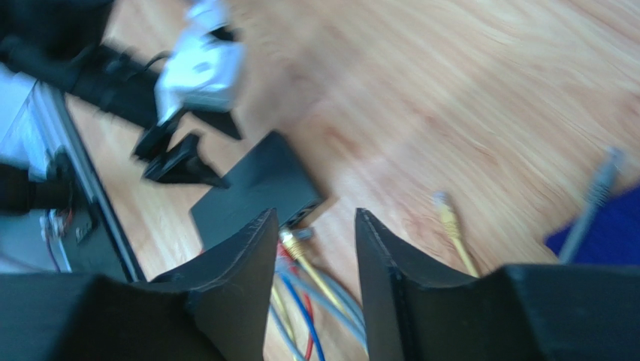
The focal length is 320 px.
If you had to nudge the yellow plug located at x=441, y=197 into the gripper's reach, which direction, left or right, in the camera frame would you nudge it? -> Left.
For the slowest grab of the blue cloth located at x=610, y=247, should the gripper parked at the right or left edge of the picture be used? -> Left.
